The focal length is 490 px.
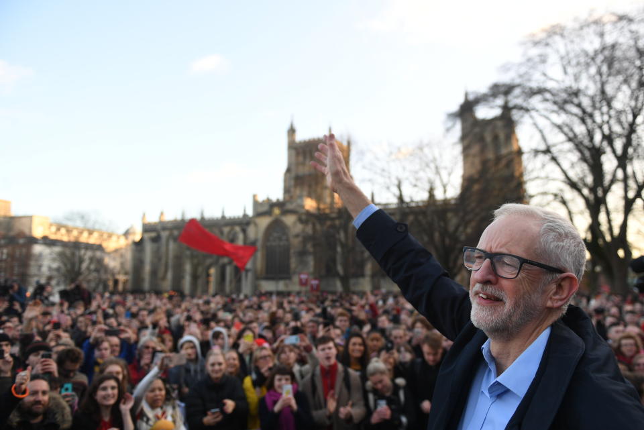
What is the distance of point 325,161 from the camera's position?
2.66 m

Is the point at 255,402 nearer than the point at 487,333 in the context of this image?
No

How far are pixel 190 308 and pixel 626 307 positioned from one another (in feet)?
38.6

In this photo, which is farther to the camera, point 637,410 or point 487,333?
point 487,333

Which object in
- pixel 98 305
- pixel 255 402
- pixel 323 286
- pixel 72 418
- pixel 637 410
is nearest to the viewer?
pixel 637 410

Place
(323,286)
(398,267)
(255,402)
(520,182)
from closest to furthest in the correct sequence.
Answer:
(398,267) → (255,402) → (520,182) → (323,286)

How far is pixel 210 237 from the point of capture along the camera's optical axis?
62.8 ft

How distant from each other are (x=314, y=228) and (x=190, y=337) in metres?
31.2

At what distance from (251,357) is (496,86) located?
52.4 ft

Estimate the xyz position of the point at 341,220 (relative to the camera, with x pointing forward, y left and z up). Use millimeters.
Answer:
(33781, -1324, -372)

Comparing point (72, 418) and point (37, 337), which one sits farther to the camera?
point (37, 337)

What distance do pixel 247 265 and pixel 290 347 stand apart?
4630 cm

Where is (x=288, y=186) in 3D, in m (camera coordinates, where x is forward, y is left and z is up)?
(61.69, 4.28, 3.56)

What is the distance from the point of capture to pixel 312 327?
366 inches

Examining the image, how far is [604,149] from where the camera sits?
17.6 meters

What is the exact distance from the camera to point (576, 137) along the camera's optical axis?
18.0 meters

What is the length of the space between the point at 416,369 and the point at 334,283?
4313cm

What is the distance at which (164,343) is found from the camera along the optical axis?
26.1 feet

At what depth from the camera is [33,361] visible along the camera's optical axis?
519 cm

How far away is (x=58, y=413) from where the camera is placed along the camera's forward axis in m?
3.87

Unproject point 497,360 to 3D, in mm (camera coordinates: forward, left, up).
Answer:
(1690, -608, -504)

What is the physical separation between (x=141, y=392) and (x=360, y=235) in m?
3.16

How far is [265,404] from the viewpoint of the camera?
5141 mm
